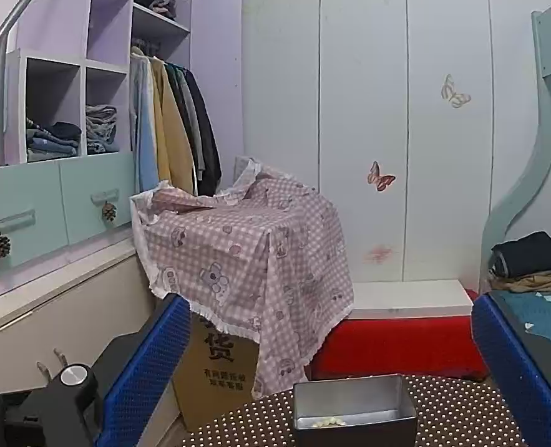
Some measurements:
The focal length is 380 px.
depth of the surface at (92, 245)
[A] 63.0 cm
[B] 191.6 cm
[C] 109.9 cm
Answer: [C]
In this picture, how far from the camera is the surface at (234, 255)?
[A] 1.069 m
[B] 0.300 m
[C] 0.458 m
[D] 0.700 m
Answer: [A]
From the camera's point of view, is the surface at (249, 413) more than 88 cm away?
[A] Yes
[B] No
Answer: [B]
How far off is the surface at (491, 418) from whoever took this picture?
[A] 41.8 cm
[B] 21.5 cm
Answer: [A]
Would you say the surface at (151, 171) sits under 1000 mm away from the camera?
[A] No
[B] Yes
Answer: [A]
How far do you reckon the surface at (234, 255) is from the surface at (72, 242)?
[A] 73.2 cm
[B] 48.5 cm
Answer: [B]
